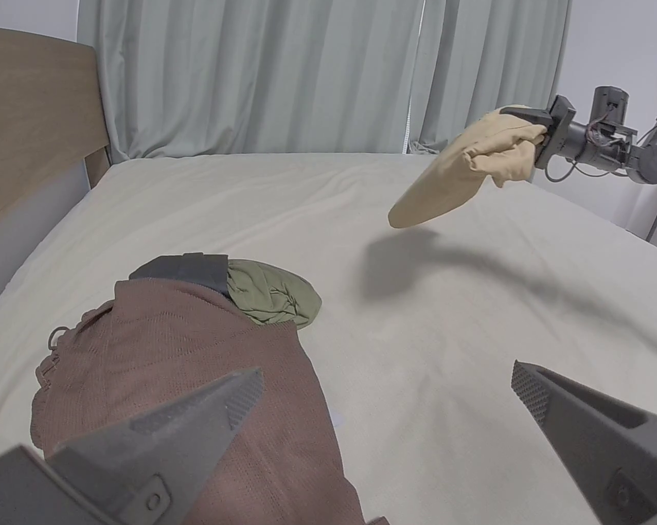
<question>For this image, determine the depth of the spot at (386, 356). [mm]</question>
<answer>314mm</answer>
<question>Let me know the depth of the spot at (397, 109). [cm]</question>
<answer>123cm</answer>
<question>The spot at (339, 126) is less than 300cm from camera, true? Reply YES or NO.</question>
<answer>YES</answer>
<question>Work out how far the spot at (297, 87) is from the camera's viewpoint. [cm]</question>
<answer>105cm</answer>
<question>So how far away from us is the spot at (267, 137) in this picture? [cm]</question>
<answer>114cm</answer>
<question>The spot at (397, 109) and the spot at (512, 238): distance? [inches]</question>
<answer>40in</answer>
